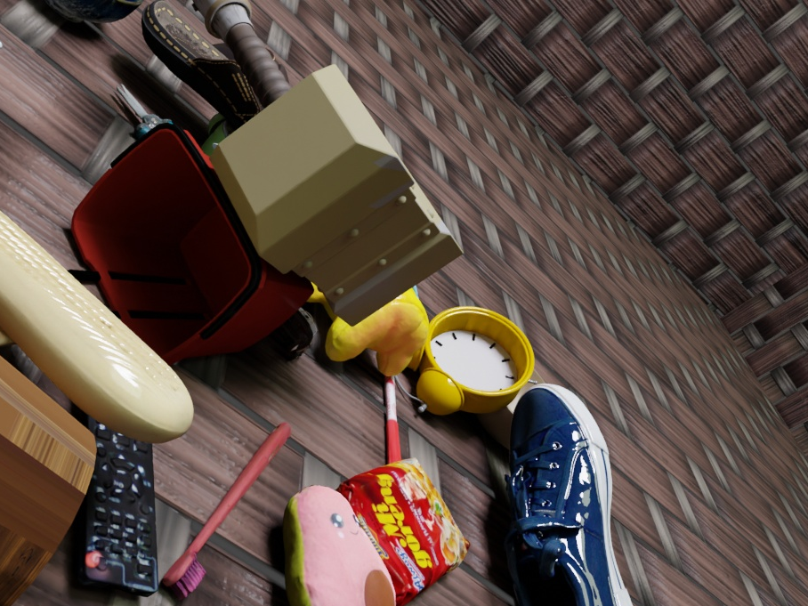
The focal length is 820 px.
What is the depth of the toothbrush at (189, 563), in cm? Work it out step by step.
Edge pixels: (290, 432), (172, 592)
Actual size across the line of sight ≈ 13.0 cm
Apparent size = sqrt((290 - 172)^2 + (592 - 432)^2) = 199 px
Depth = focal length * actual size / apparent size = 820 * 13.0 / 199 = 53.6 cm
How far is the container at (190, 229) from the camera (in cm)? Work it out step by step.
Edge pixels: (112, 162), (257, 343)
Actual size across the line of sight ≈ 15.7 cm
Apparent size = sqrt((257 - 112)^2 + (343 - 162)^2) = 232 px
Depth = focal length * actual size / apparent size = 820 * 15.7 / 232 = 55.5 cm
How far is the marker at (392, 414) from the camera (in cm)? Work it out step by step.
Edge pixels: (388, 377), (394, 462)
Actual size across the line of sight ≈ 7.9 cm
Apparent size = sqrt((394 - 388)^2 + (462 - 377)^2) = 85 px
Depth = focal length * actual size / apparent size = 820 * 7.9 / 85 = 76.2 cm
